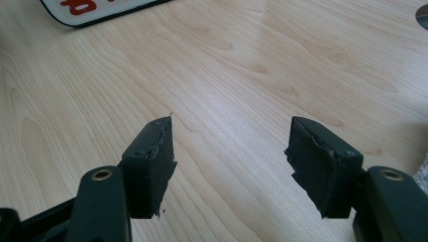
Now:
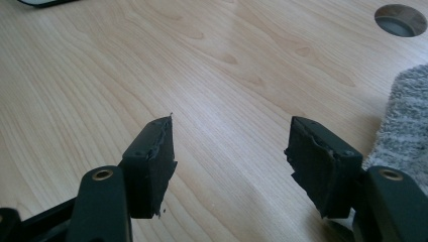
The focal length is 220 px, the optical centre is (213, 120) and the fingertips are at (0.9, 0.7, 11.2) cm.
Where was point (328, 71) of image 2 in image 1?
[366, 76]
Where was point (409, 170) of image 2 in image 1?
out of view
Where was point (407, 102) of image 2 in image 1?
out of view
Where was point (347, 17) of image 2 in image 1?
[384, 19]
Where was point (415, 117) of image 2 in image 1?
out of view
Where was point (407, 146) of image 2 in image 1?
out of view
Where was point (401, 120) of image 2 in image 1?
out of view
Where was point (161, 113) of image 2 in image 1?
[192, 123]
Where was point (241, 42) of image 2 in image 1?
[271, 51]
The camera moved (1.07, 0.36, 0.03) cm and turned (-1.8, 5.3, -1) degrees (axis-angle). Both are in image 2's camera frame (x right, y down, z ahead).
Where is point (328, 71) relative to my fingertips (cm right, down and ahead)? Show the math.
Same point in image 1: (366, 76)
Lens distortion: small
With the camera's turn undone = (366, 76) rotated by (1.8, -5.3, 1) degrees = (339, 74)
Disparity in x = 339 - 328 = 11 px
Pixels from centre = 339 - 213 = 126 px
Depth = (focal length * move right - pixels from centre * move ahead) / disparity = (220 * 1.07 - 126 * 0.03) / 11 = (235.4 - 3.78) / 11 = 231.62 / 11 = 21.1 cm
Right of the camera: about 11.2 cm
Down from the camera: about -4.8 cm
Offset = (right, down, depth) - fingertips = (11.2, -4.8, 21.1) - (0.9, 0.7, 11.2) = (10.3, -5.5, 9.9) cm
Would the fingertips close on that exact spot? no
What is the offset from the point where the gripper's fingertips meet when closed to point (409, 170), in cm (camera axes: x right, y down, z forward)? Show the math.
Same point in image 1: out of view, so can't triangulate
Estimated depth: about 14.0 cm
Right of the camera = (x - centre x) * depth / focal length = (409 - 213) * 14.0 / 220 = 12.5 cm
Down from the camera = (y - centre y) * depth / focal length = (170 - 120) * 14.0 / 220 = 3.2 cm
Offset = (right, down, depth) - fingertips = (12.5, 3.2, 14.0) - (0.9, 0.7, 11.2) = (11.6, 2.5, 2.8) cm
Would the fingertips close on that exact spot? no
